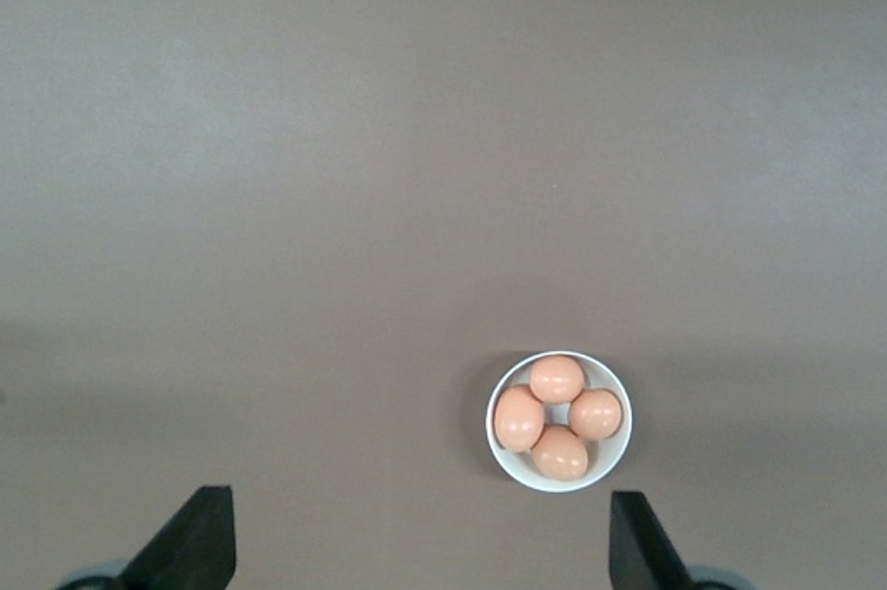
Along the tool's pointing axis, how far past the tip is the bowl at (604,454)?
~13.9 inches
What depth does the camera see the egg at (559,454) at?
~20.0 inches
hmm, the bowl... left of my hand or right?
Right
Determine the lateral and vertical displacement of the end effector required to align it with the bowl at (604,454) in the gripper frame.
Right: 4.9 inches, then down: 5.3 inches
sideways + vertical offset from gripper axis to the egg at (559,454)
Right: 3.4 inches, then down: 4.9 inches
